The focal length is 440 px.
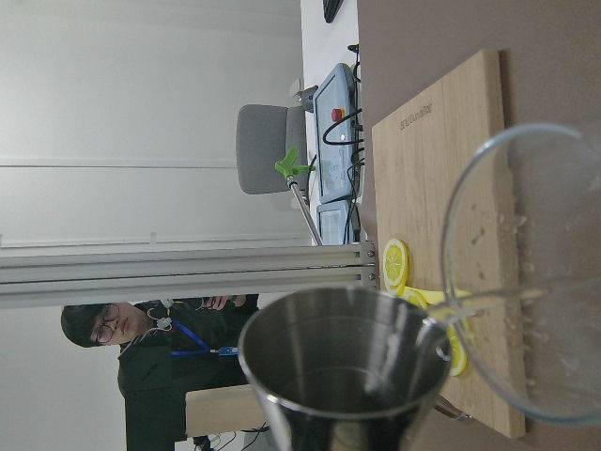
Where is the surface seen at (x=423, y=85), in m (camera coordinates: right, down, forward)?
(0.139, -0.162, 0.495)

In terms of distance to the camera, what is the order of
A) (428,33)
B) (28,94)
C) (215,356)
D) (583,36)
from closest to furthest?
(583,36), (428,33), (215,356), (28,94)

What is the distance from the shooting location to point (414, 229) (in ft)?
1.615

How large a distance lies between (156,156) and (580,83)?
235.5cm

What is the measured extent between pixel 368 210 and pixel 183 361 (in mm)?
1179

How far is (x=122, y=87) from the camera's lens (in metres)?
2.394

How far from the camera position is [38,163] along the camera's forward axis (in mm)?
2282

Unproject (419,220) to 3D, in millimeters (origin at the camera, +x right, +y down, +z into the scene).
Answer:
(131, -9, 482)

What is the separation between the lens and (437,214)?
1.465ft

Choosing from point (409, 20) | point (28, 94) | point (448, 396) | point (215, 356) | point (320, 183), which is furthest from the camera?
point (28, 94)

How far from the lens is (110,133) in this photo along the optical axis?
237.0 cm

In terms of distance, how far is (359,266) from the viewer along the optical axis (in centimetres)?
62.1

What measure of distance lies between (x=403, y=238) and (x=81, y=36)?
249.4cm

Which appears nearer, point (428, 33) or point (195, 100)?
point (428, 33)

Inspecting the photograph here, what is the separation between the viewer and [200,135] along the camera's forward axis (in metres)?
2.475

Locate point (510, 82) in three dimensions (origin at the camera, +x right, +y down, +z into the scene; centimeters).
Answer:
(17.6, -12.2, 36.6)

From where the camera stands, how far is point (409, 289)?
48.3 cm

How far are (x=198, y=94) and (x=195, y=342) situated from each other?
58.73 inches

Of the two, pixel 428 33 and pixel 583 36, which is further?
pixel 428 33

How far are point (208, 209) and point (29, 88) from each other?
111.6cm

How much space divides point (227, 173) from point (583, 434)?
2.325m

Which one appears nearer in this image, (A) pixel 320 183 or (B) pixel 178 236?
(A) pixel 320 183

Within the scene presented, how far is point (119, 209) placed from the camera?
7.751 ft
